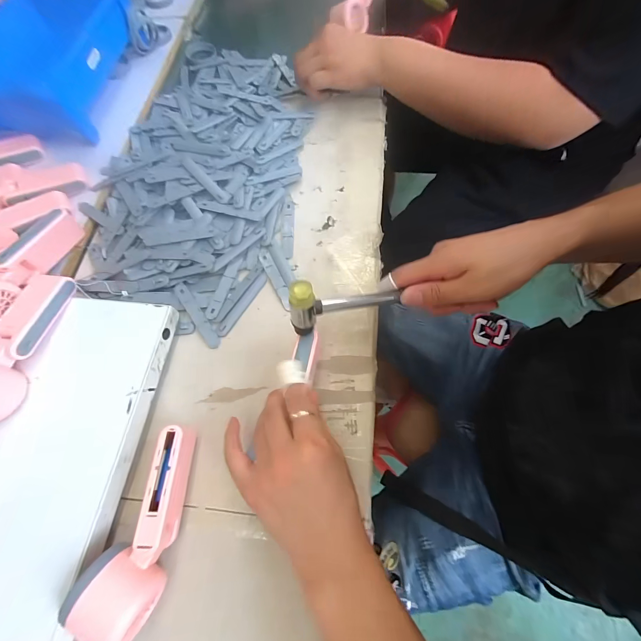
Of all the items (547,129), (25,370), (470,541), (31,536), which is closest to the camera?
(31,536)

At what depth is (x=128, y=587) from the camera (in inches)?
9.36

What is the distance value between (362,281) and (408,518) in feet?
1.143

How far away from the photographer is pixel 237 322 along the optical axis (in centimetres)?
37.0

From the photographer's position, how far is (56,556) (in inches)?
10.09

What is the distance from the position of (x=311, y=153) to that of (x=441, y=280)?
322mm

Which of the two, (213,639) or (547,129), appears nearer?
(213,639)

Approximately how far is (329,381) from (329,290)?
0.115m

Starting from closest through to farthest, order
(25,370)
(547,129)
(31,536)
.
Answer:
(31,536) < (25,370) < (547,129)

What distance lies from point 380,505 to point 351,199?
0.462 metres

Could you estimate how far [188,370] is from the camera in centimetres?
35.0

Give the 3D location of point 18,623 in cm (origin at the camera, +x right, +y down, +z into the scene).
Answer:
(-24.4, 24.6, 24.1)

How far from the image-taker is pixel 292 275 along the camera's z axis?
1.289 ft

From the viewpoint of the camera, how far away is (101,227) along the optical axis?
0.413m

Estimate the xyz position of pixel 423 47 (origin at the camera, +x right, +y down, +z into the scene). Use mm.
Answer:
(148, -395, 429)

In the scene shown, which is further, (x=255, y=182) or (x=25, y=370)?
(x=255, y=182)

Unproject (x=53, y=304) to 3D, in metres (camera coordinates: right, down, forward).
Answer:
(-0.303, -0.018, 0.337)

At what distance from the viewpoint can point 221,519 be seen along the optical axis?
290 mm

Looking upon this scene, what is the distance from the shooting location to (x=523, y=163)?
568 millimetres

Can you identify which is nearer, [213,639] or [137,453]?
[137,453]

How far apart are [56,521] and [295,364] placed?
0.843ft

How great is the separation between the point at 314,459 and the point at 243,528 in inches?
5.44

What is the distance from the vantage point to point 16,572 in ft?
0.830
